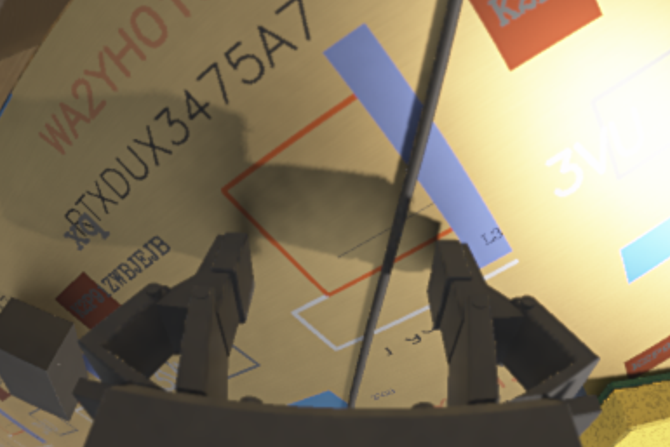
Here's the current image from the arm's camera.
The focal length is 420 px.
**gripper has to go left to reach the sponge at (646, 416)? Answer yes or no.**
No.

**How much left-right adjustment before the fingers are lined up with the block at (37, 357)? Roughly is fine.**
Left by 15 cm.

